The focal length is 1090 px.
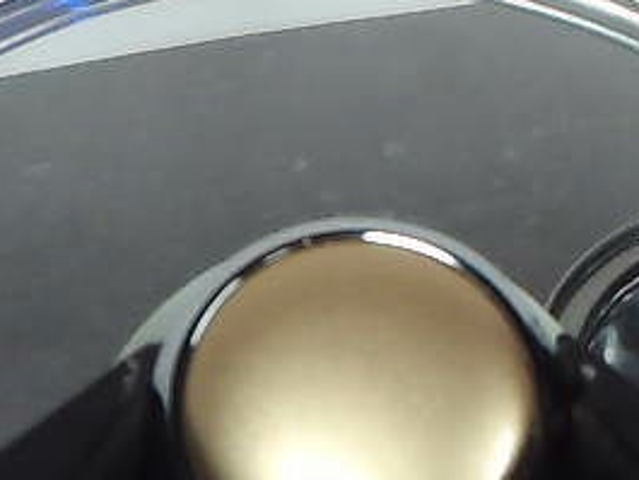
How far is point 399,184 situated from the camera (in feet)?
2.371

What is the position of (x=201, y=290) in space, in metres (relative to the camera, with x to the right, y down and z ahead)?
(-0.013, 0.005, 0.119)

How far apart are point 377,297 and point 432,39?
759 mm

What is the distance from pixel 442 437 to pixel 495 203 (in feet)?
1.973

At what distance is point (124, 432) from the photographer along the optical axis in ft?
0.352

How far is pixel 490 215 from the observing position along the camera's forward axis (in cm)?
68.6

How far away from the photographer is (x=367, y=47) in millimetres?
854

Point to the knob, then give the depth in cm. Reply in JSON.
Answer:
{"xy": [362, 406], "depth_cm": 10.6}

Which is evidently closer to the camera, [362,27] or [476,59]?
[476,59]

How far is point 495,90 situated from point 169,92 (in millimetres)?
248

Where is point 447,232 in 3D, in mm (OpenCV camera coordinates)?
(82, -5, 699)

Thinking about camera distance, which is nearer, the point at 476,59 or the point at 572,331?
the point at 572,331

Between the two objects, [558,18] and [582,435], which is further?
[558,18]

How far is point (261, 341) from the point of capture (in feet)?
0.362

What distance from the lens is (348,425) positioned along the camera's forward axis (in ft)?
0.345

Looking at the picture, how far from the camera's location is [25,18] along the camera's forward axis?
0.695ft

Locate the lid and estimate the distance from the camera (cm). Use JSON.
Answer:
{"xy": [295, 201], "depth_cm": 72.3}

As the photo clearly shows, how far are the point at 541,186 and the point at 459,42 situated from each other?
186 millimetres

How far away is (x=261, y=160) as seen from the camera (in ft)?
2.492
